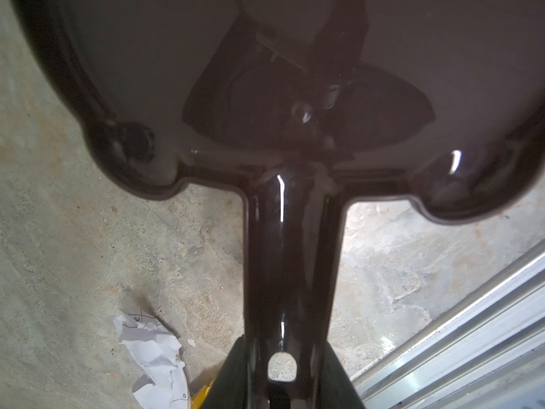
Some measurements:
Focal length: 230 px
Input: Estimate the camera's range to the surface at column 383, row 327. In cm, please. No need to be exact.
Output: About 15cm from the camera.
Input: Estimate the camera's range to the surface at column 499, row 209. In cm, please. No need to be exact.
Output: About 11cm from the camera.
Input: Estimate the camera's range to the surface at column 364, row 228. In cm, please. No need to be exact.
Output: About 13cm from the camera.
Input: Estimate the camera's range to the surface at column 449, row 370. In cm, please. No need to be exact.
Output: About 16cm from the camera.
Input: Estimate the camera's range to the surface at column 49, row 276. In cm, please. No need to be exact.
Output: About 18cm from the camera.
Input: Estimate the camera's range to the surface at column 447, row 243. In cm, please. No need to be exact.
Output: About 12cm from the camera.
